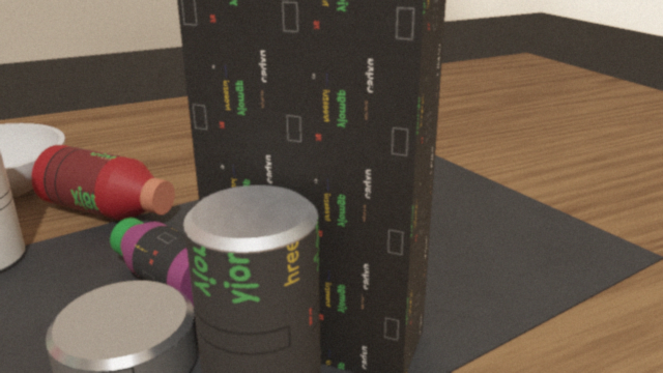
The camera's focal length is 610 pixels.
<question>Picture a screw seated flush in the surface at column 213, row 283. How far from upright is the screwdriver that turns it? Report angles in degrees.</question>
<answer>90</answer>
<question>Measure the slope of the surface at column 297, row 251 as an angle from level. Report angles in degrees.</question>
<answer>90</answer>
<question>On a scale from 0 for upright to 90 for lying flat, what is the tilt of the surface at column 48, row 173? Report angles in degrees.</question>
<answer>28</answer>
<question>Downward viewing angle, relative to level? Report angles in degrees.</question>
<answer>25</answer>
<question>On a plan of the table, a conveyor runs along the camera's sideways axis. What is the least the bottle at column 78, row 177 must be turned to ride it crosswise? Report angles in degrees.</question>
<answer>65</answer>
